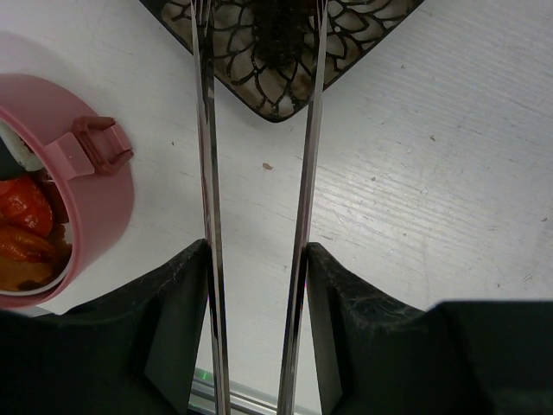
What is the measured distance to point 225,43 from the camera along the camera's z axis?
0.188 m

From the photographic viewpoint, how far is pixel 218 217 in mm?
254

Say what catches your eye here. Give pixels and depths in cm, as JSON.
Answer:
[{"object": "dark floral plate", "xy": [251, 73], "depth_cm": 19.0}, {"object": "white table", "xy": [432, 191], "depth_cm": 22.3}]

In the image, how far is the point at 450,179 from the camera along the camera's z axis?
21.9cm

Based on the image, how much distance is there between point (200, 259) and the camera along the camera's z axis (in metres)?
0.130

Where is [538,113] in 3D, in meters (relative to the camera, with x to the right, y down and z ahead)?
(0.158, -0.057, 0.197)

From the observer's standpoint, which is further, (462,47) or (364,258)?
(364,258)

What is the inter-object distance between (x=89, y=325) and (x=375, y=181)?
0.666 feet

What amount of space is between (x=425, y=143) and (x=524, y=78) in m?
0.061

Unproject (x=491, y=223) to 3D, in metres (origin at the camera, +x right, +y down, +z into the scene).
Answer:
(0.149, 0.008, 0.227)

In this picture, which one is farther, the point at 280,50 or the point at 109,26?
the point at 109,26

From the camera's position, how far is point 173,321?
0.094 metres

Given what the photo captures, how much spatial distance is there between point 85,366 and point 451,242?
0.240 m

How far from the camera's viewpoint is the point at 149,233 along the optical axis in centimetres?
26.5

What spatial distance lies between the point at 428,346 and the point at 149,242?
0.837ft

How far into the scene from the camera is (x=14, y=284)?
23.5cm

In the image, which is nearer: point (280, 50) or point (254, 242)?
point (280, 50)

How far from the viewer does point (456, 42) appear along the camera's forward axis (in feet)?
0.618
